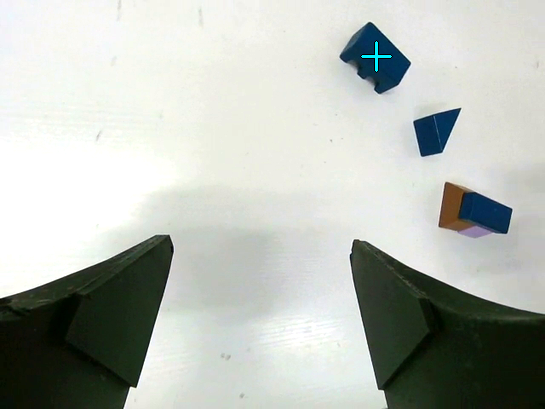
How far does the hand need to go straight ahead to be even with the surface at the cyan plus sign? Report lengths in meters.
about 0.227 m
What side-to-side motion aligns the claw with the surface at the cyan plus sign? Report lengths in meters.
0.102 m right
